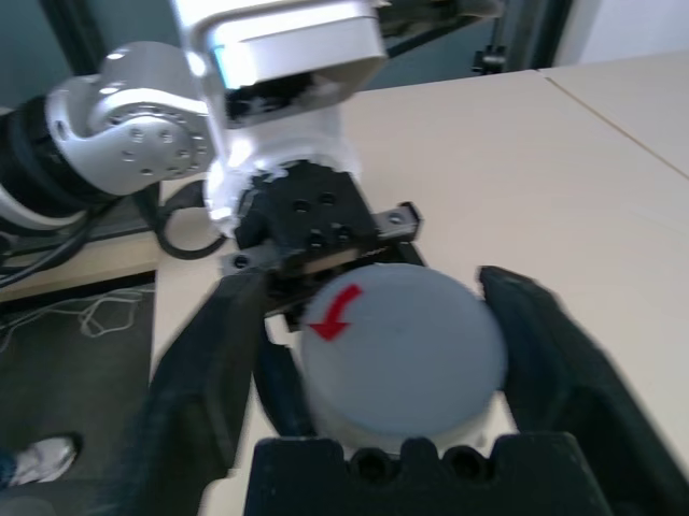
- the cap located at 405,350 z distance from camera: 109 mm
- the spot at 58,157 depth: 241 mm
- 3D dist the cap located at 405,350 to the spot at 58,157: 235 mm
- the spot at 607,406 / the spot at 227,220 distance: 158 mm
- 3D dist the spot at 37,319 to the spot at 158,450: 1366 mm
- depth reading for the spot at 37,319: 1167 mm
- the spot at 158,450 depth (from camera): 71 mm
